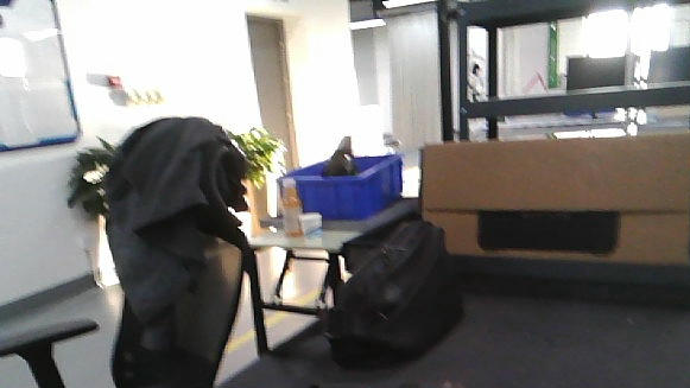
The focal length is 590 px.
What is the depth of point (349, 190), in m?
1.794
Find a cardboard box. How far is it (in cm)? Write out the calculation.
Pixel: (632, 177)
Opposite edges: (561, 140), (561, 258)
Size in pixels = 258 - 140 = 118 px
Real size ≈ 21.3 cm
Distance from the camera = focal length × real size / size in pixels = 590 × 21.3 / 118 = 106.5 cm
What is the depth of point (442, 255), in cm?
96.3
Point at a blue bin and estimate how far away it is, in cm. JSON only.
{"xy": [358, 196], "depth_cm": 179.9}
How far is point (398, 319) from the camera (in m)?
0.835
